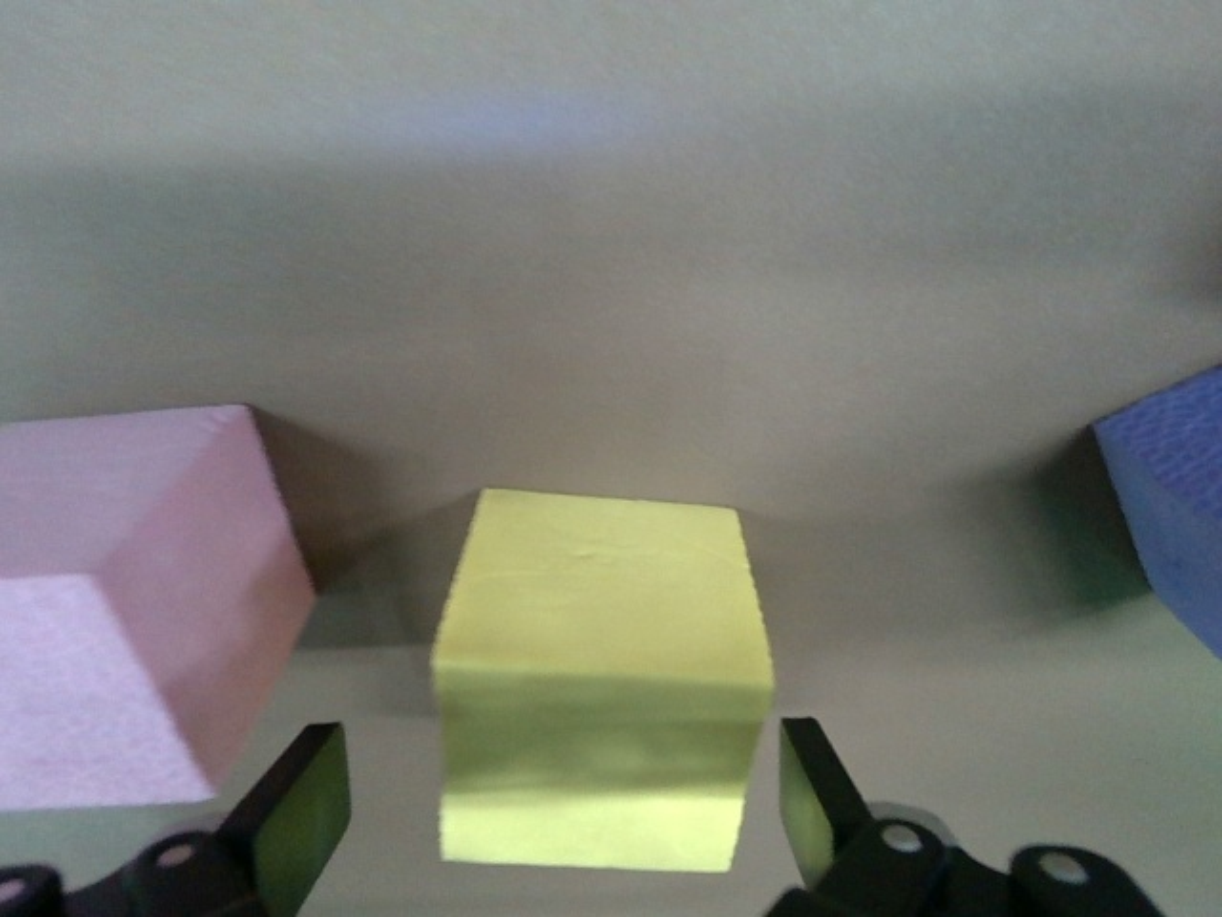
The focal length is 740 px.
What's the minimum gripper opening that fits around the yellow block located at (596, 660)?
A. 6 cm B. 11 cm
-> A
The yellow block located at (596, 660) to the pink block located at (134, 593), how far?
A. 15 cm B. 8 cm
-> B
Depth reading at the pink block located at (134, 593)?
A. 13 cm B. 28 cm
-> A
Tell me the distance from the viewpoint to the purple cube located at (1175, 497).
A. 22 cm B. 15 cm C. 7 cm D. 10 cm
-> B
